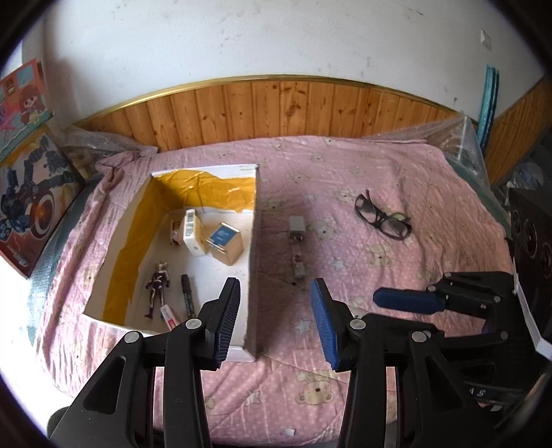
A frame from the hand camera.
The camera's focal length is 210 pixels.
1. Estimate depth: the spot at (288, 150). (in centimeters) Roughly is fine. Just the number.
65
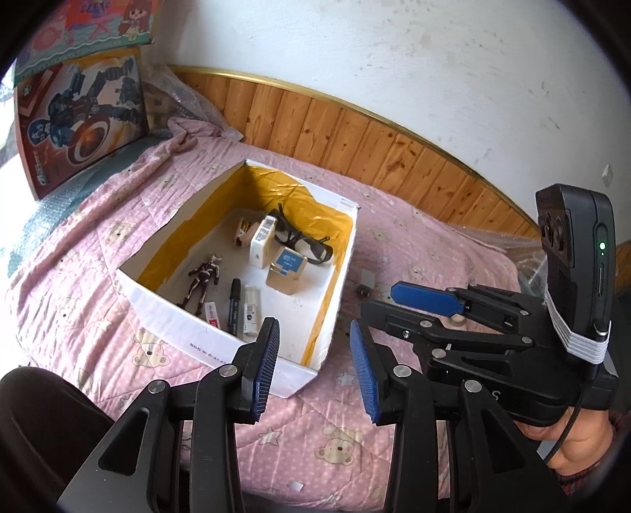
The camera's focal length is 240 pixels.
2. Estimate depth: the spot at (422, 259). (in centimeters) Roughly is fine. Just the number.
59
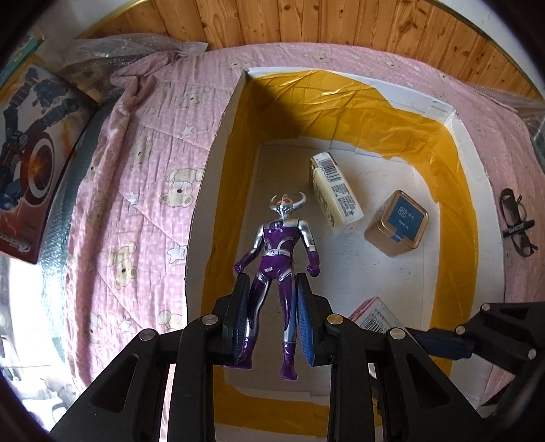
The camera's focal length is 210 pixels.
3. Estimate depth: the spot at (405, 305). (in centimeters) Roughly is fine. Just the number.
19
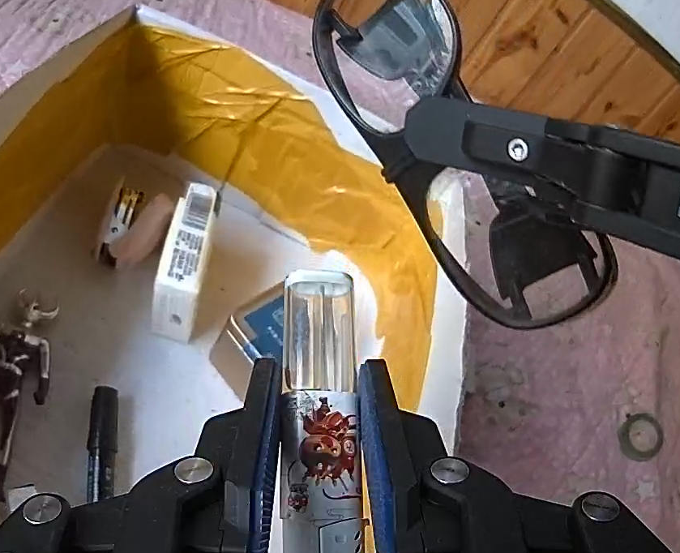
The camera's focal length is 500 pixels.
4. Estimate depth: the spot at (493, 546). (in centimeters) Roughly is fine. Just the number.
6
